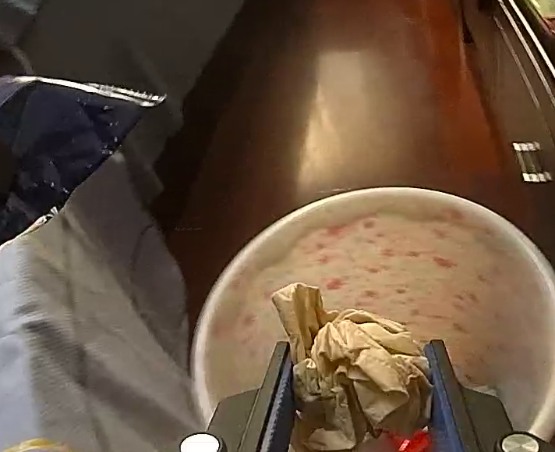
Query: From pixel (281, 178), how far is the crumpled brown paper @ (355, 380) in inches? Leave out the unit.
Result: 37.2
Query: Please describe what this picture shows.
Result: A gripper holds a crumpled piece of tan paper over a round, pale container with reddish specks inside, with a glossy reddish-brown surface beyond it and grey fabric to the left.
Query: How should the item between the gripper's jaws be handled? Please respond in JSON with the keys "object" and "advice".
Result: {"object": "crumpled brown paper", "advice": "Hold it with a light but steady grip, as it may tear or compress, and open the jaws fully to release it."}
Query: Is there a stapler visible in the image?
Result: No, there is not.
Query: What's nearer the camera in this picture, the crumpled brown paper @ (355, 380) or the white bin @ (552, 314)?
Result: crumpled brown paper
